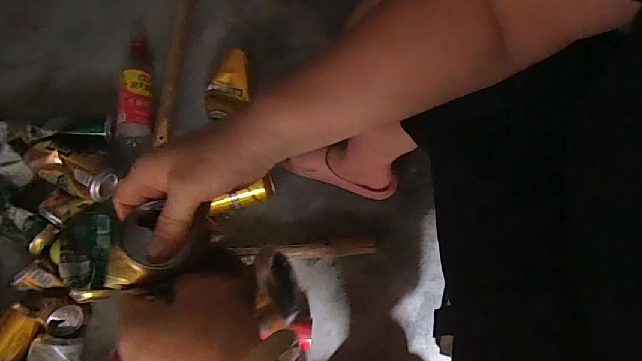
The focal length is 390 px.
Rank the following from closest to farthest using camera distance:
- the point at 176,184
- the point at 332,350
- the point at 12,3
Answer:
the point at 176,184 → the point at 332,350 → the point at 12,3

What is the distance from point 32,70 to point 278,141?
940 millimetres

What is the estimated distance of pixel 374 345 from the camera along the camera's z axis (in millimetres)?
714

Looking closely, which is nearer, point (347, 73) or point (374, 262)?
point (347, 73)

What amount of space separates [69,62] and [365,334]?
34.90 inches

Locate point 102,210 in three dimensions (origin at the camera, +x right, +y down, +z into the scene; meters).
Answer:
(-0.421, 0.057, 0.749)

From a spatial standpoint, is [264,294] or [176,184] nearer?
[176,184]

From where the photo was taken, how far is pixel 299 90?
0.858 feet

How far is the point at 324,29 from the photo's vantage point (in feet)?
3.15

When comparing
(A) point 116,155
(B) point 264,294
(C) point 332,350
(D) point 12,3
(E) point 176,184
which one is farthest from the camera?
(D) point 12,3

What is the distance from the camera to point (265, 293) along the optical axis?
0.28 m

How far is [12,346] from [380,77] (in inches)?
30.82

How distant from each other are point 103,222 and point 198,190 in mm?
591

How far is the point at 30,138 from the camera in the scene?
30.02 inches

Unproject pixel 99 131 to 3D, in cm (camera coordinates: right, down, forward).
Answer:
(-44.0, -9.7, 77.1)

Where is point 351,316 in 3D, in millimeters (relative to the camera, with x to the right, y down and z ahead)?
(57, 256, 730)

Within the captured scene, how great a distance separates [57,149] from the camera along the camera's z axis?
27.92 inches

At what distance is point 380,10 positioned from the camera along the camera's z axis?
285 mm

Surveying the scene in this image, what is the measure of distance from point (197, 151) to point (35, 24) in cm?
93.6

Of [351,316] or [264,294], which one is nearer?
[264,294]

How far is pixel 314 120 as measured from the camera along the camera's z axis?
0.27 metres

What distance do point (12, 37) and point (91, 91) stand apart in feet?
0.72

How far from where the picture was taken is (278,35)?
37.19 inches
